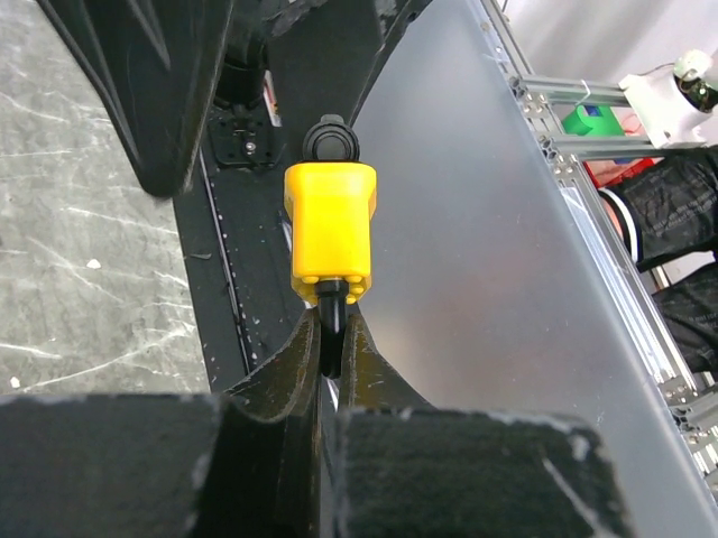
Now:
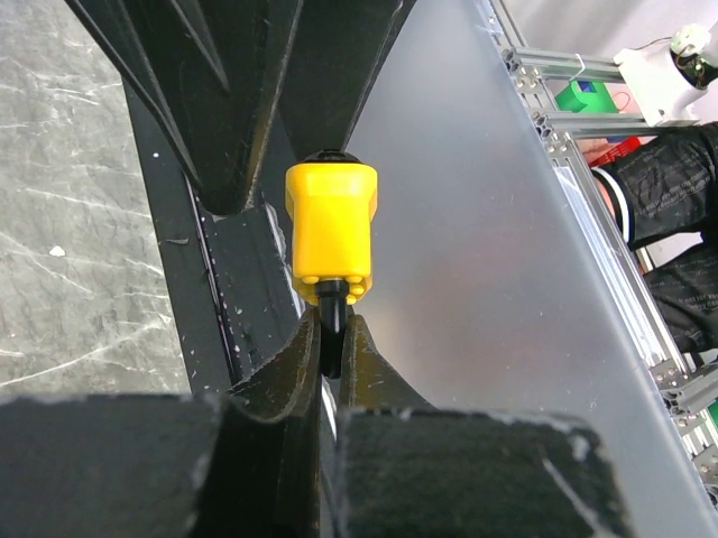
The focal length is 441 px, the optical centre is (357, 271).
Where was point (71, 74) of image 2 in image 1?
hidden
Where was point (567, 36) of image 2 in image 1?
[576, 62]
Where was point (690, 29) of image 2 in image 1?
[692, 55]
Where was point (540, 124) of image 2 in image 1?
[546, 147]
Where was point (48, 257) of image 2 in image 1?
[86, 269]
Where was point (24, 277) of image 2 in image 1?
[64, 287]
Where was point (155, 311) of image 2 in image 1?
[180, 319]
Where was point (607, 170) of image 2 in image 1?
[614, 191]
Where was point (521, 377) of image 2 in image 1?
[527, 389]
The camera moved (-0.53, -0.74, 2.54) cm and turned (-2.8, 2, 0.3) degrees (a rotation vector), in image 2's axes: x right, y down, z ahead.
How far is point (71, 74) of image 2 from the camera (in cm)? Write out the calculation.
Same point in image 1: hidden, so can't triangulate
Depth by eye ~ 39.3 cm
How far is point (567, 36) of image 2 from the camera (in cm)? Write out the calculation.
Same point in image 1: (576, 62)
Lens distortion: small
With the camera's turn undone = (576, 62) rotated by (2.8, -2, -0.3) degrees = (561, 38)
Shift in x = 561 - 567 = -6 px, too small to triangulate
Depth by eye ~ 124.3 cm
